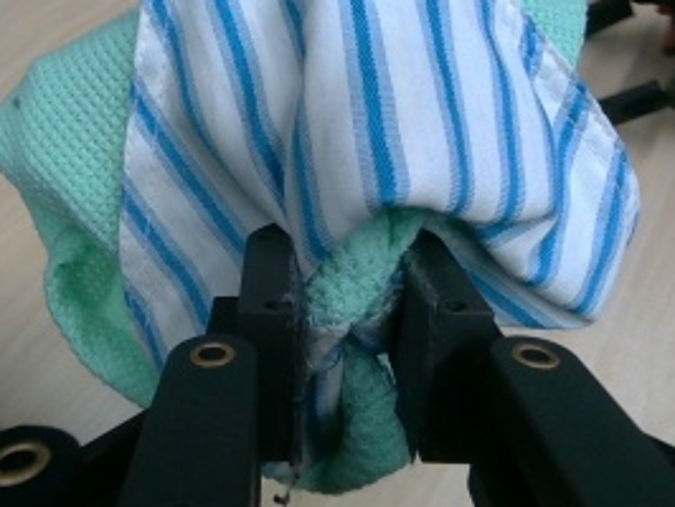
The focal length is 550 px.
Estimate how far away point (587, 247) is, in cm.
9.6
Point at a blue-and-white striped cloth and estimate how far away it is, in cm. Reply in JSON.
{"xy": [356, 87], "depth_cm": 8.0}
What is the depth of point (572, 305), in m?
0.10
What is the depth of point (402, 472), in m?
0.27
